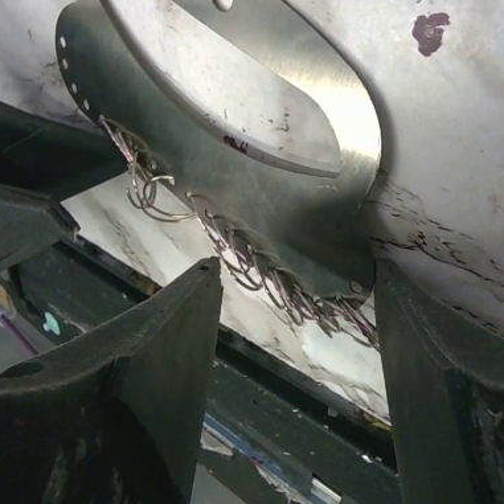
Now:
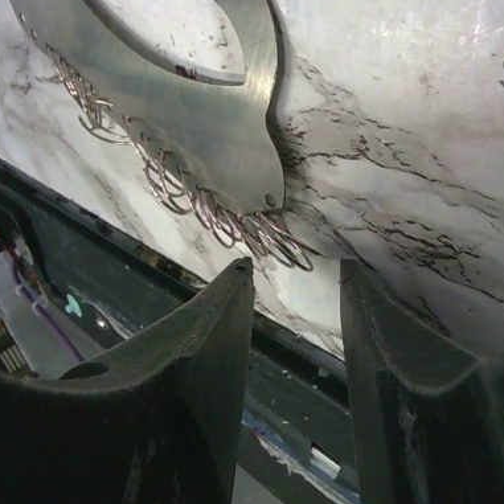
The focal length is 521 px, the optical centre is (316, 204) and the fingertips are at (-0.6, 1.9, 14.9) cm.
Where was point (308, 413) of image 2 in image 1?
[315, 448]
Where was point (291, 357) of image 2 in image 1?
[301, 397]
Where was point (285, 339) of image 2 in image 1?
[289, 375]
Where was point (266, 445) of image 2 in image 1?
[264, 473]
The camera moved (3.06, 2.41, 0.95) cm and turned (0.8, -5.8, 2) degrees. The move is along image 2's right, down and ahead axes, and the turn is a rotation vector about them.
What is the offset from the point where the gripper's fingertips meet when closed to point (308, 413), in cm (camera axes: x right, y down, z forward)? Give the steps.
In image 1: (315, 448)
Lens distortion: small
With the camera's turn undone = (315, 448) rotated by (-0.8, 5.8, -2) degrees = (377, 457)
Shift in x = 377 - 308 = 69 px
Pixels from centre = 377 - 316 = 61 px
Depth = (focal length × move right - pixels from centre × move ahead) / shift = (521 × 3.06 - 61 × 0.95) / 69 = (1594.26 - 57.95) / 69 = 1536.31 / 69 = 22.3 cm
Right of the camera = (x - centre x) × depth / focal length = (308 - 316) × 22.3 / 521 = -0.3 cm
Down from the camera = (y - centre y) × depth / focal length = (413 - 204) × 22.3 / 521 = 8.9 cm
Offset = (right, down, depth) - fingertips = (-0.3, 8.9, 22.3) - (-0.6, 1.9, 14.9) = (0.3, 7.0, 7.4) cm
Between the fingers? no
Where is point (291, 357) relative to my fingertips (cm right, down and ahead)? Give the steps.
In image 1: (301, 397)
Lens distortion: small
With the camera's turn undone = (301, 397) rotated by (-0.8, 5.8, -2) degrees = (361, 405)
Shift in x = 361 - 291 = 70 px
Pixels from centre = 361 - 316 = 45 px
Depth = (focal length × move right - pixels from centre × move ahead) / shift = (521 × 3.06 - 45 × 0.95) / 70 = (1594.26 - 42.75) / 70 = 1551.51 / 70 = 22.2 cm
Right of the camera = (x - centre x) × depth / focal length = (291 - 316) × 22.2 / 521 = -1.1 cm
Down from the camera = (y - centre y) × depth / focal length = (357 - 204) × 22.2 / 521 = 6.5 cm
Offset = (right, down, depth) - fingertips = (-1.1, 6.5, 22.2) - (-0.6, 1.9, 14.9) = (-0.5, 4.6, 7.3) cm
Between the fingers? no
